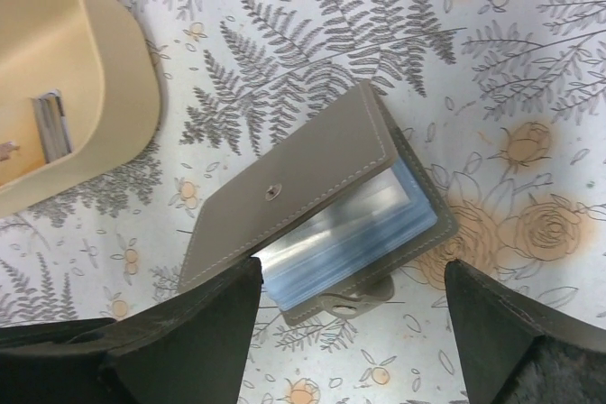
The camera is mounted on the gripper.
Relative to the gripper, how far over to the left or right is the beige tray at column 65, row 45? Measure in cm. 18.3 centimeters to the left
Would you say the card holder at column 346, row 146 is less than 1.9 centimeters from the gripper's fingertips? no
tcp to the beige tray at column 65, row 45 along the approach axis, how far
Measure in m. ~0.161 meters
